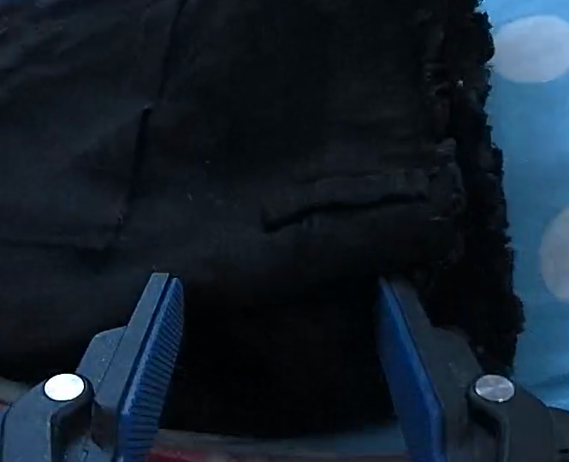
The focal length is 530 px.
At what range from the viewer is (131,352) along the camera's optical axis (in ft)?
0.29

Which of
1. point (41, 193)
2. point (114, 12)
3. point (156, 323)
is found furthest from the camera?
point (114, 12)

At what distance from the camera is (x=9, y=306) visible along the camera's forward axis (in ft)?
0.49

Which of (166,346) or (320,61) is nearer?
(166,346)

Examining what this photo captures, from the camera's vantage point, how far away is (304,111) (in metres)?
0.14

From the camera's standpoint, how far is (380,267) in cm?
10.8

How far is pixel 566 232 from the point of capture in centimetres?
11.8

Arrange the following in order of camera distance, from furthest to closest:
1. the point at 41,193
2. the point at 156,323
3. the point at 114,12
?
the point at 114,12 > the point at 41,193 > the point at 156,323

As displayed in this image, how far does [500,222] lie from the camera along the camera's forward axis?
112 mm

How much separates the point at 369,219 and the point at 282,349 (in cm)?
3.7

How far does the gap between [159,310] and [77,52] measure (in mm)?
138

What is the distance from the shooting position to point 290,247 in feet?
0.37

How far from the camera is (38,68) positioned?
19.5cm

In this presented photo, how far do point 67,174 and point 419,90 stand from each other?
0.12 m

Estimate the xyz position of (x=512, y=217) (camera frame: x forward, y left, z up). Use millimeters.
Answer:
(126, -59, 2)

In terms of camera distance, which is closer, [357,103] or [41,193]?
[357,103]

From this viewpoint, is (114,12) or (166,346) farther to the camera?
(114,12)

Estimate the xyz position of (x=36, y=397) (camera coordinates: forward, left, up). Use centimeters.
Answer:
(7.4, 3.9, -2.8)

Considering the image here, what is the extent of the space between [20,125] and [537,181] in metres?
0.18

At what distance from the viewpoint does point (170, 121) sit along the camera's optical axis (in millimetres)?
155

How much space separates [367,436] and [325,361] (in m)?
0.03

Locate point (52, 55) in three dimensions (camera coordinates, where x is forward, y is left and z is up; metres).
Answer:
(0.196, 0.098, 0.071)

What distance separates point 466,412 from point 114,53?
0.568 feet
